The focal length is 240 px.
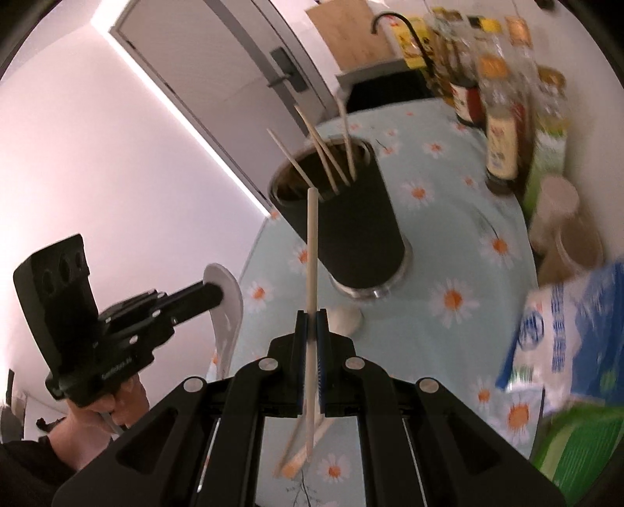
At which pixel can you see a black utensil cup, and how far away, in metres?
(347, 230), 0.207 metres

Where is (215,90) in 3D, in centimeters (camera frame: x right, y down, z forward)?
(-55.4, -99.1, 107.3)

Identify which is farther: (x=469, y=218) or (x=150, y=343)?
(x=469, y=218)

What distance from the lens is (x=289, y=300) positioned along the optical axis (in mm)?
353

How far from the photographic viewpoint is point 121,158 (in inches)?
38.81

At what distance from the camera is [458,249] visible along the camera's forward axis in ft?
0.868

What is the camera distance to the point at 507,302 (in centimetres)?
19.7

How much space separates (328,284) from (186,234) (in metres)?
1.389

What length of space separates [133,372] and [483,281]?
13.26 inches

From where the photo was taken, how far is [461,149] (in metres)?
0.345

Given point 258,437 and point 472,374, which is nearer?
point 258,437

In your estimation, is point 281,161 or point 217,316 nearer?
point 217,316

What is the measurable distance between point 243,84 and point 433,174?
1214 millimetres

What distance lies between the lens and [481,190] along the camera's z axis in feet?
0.939

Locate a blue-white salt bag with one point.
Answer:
[562, 335]

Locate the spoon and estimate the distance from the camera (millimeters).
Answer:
[228, 308], 162 millimeters

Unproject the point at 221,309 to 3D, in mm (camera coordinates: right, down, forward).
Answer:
(-64, 37, 164)

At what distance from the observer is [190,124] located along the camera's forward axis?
1307 mm

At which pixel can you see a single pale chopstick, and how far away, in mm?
[312, 273], 121 mm

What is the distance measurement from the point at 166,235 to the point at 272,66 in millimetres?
1159

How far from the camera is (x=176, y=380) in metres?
1.272
